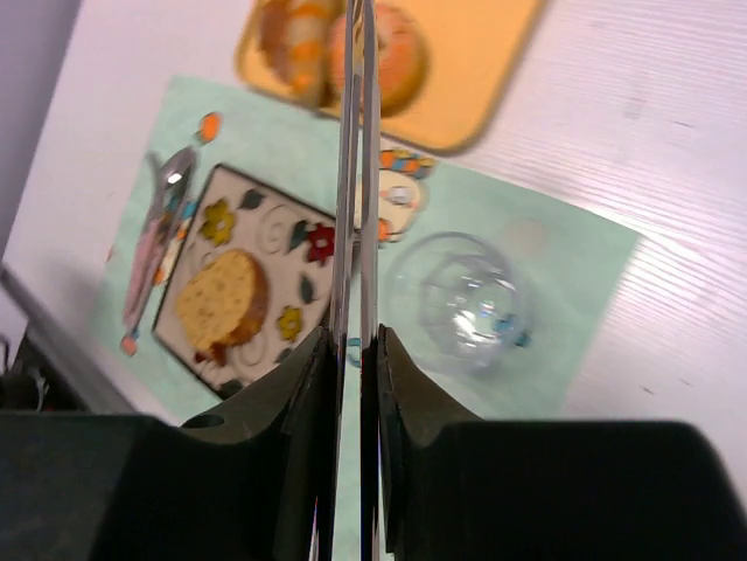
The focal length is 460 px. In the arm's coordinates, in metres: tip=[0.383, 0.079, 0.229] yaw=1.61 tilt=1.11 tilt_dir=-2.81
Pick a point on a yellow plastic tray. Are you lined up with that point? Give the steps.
Yellow plastic tray: at (490, 70)
Where the gripper would land if it went straight down: (509, 347)
Gap right in the picture: about -0.005 m
Gap up in the picture: about 0.215 m
Picture right, in the arm's axes = (cos(yaw), sin(yaw)) = (cos(1.61), sin(1.61)) = (-0.039, 0.999)
Picture up, in the arm's axes = (-sin(yaw), cos(yaw)) = (-0.999, -0.039)
Move = gap right * picture right + gap up * picture up = -0.005 * (-0.039, 0.999) + 0.215 * (-0.999, -0.039) = (-0.215, -0.013) m
New position = tip + move = (0.383, 0.079) + (-0.215, -0.013) = (0.168, 0.066) m
Distance to move = sqrt((-0.215)^2 + (-0.013)^2) = 0.215 m
Lined up (within 0.02 m)? 0.215 >= 0.02, so no
